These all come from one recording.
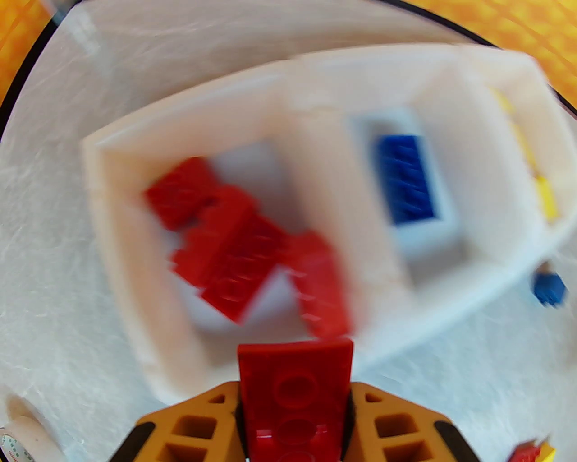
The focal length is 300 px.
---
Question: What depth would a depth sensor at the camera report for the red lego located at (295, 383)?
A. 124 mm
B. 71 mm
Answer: B. 71 mm

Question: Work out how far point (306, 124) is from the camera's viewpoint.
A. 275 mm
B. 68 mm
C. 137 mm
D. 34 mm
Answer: C. 137 mm

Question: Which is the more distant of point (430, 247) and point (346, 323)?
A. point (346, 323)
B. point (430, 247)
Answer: B. point (430, 247)

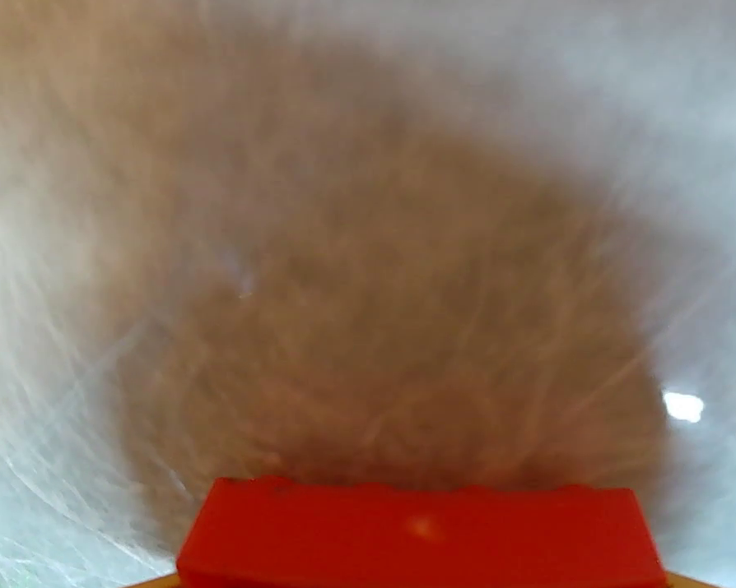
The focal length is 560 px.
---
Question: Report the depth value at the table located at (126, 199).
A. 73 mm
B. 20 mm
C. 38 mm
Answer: A. 73 mm

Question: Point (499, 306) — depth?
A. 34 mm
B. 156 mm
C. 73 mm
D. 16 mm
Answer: C. 73 mm

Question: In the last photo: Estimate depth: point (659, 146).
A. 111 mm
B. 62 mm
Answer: B. 62 mm

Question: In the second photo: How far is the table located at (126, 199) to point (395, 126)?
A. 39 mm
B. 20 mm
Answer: A. 39 mm

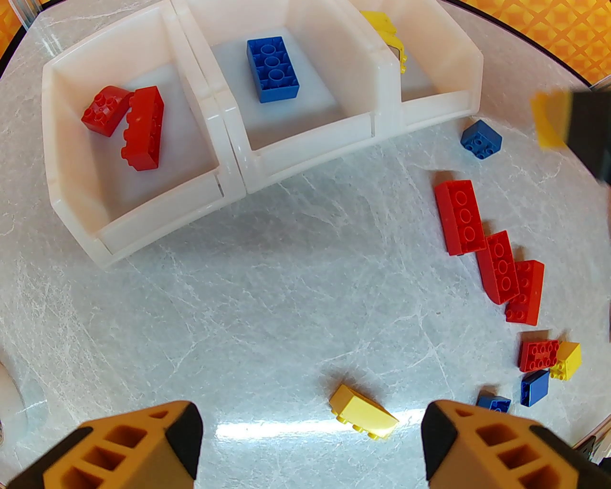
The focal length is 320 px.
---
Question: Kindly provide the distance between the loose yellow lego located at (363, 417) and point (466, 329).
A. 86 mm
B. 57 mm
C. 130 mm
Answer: C. 130 mm

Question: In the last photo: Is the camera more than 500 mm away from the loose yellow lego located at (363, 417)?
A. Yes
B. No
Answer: B. No

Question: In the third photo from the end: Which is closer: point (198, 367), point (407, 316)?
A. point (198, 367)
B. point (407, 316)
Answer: B. point (407, 316)

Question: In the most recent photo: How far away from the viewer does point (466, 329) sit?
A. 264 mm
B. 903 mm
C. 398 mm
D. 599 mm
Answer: A. 264 mm

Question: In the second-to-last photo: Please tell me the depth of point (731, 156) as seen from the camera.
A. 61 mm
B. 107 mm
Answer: A. 61 mm

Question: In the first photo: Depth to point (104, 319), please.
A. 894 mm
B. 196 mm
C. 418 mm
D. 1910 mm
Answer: B. 196 mm

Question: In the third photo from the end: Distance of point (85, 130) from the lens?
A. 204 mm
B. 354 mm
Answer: A. 204 mm

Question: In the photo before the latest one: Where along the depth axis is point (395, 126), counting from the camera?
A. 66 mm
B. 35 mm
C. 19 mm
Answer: A. 66 mm

